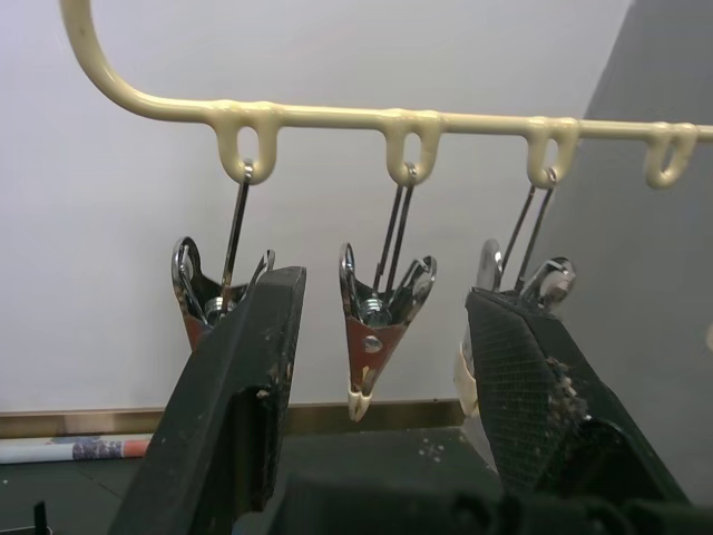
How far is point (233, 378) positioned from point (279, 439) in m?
0.01

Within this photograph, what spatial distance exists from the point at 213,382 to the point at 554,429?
0.05 m

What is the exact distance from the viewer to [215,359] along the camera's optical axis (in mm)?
68

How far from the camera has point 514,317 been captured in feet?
0.27

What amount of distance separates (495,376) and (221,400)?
5.2cm

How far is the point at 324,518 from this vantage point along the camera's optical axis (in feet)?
0.15

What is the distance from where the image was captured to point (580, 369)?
2.76 inches

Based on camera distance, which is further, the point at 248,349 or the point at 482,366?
the point at 482,366

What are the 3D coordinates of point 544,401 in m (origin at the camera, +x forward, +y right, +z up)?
(0.068, 0.029, -0.021)

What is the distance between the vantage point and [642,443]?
6.2 centimetres

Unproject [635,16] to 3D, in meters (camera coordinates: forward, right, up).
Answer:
(0.739, 0.473, 0.428)

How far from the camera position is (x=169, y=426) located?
2.37 inches

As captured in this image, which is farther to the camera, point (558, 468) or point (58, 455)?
point (58, 455)

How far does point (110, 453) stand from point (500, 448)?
945 mm

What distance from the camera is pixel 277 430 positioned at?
67 millimetres

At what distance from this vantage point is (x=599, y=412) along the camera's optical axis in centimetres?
6.3

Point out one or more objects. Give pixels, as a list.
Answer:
- clip [372,324]

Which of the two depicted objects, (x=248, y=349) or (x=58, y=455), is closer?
(x=248, y=349)
